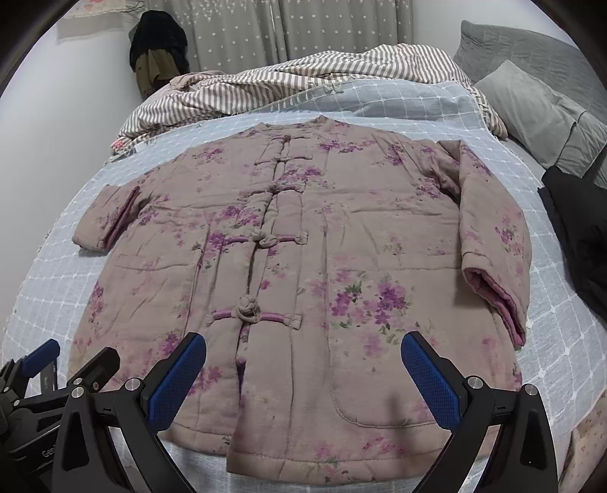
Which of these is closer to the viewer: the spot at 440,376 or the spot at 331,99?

the spot at 440,376

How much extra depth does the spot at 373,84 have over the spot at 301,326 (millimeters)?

approx. 404 mm

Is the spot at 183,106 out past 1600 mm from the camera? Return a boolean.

false

